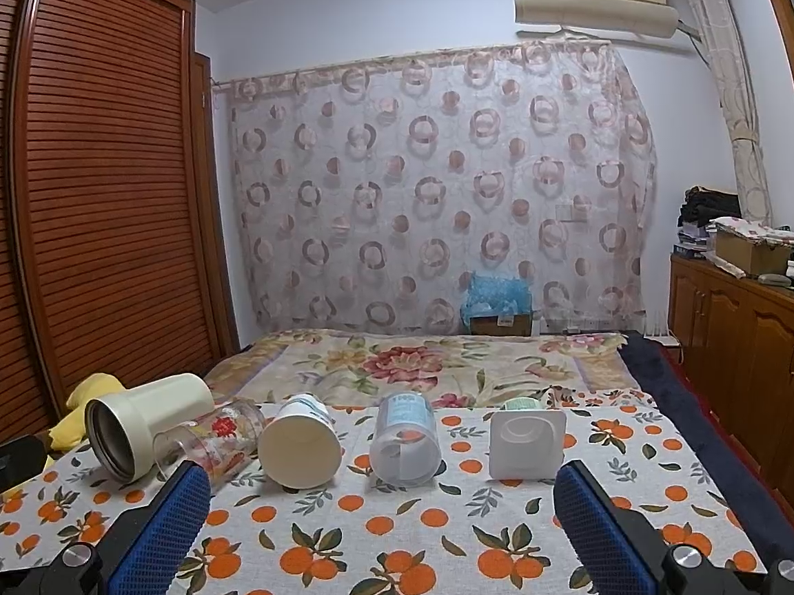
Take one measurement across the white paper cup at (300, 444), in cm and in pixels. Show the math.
Real span ≈ 7.0 cm
Edges: (272, 421), (336, 472)
Apparent span = √((336 - 272)² + (472 - 421)²) = 82 px
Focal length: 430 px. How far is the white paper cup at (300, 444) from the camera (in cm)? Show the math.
Distance from the camera = focal length × real span / apparent span = 430 × 7.0 / 82 = 36.7 cm
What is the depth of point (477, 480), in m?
0.343
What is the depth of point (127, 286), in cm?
104.9
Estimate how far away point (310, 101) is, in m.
2.029
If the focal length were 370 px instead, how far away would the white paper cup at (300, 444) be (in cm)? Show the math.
Distance from the camera = focal length × real span / apparent span = 370 × 7.0 / 82 = 31.6 cm
